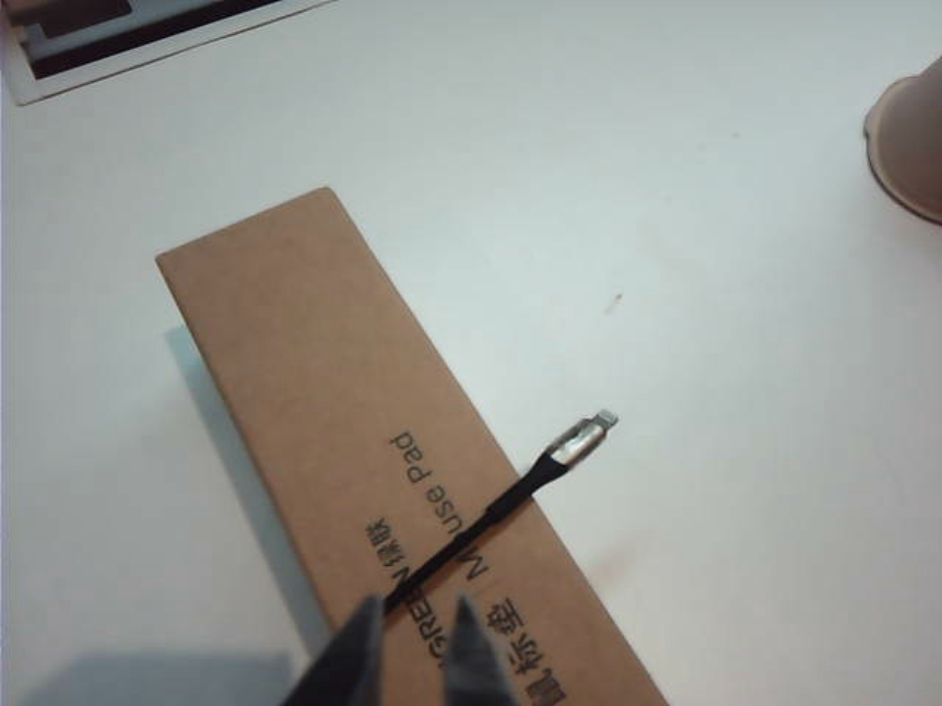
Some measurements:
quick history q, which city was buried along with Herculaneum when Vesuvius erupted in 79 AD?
Pompeii
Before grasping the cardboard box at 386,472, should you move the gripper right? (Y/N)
N.
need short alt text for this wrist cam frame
Gripper above a charging cable on a mouse pad box
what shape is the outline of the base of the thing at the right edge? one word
Round
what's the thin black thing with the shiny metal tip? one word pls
Cable
